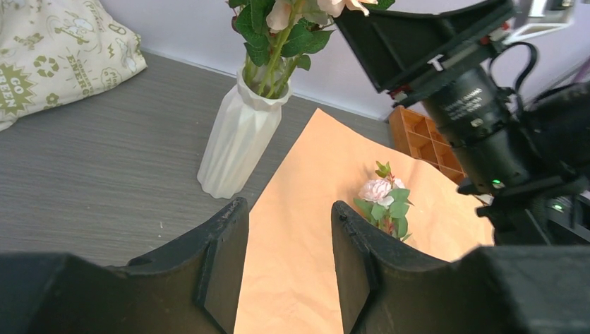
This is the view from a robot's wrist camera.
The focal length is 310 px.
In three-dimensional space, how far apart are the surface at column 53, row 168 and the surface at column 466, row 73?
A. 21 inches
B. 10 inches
A.
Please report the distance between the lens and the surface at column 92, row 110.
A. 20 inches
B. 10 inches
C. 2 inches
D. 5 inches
A.
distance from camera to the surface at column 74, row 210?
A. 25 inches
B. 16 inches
B.
